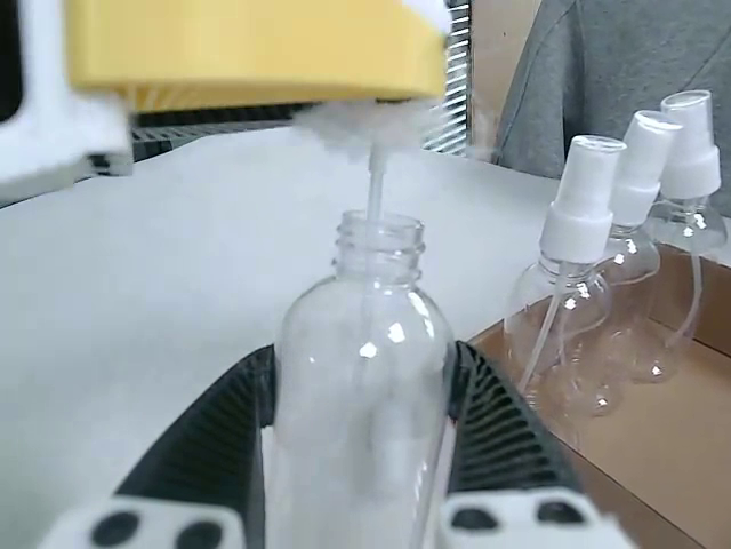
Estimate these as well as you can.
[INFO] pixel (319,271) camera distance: 39.8 centimetres
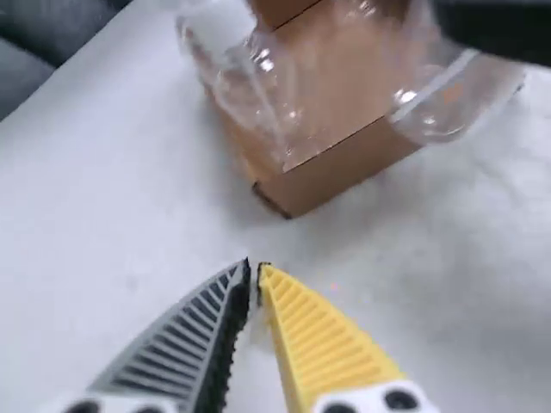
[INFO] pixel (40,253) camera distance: 31.6 centimetres
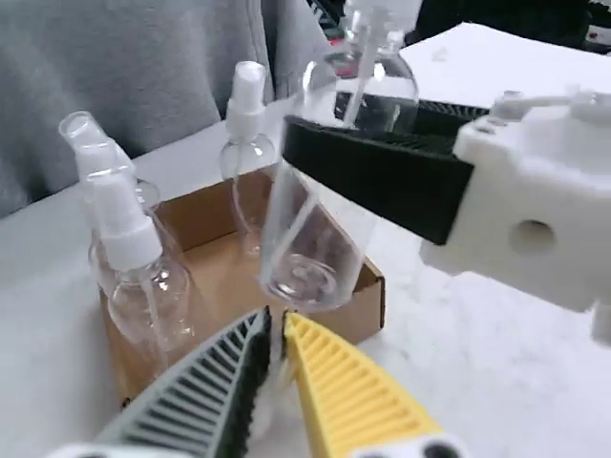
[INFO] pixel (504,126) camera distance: 9.7 centimetres
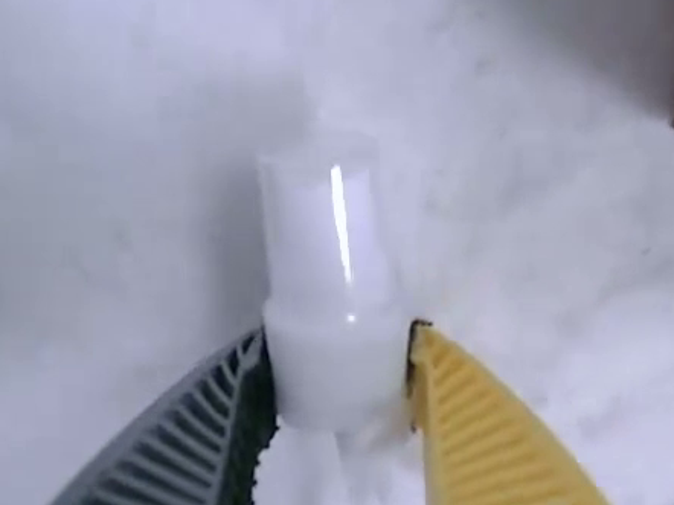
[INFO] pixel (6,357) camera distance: 13.0 centimetres
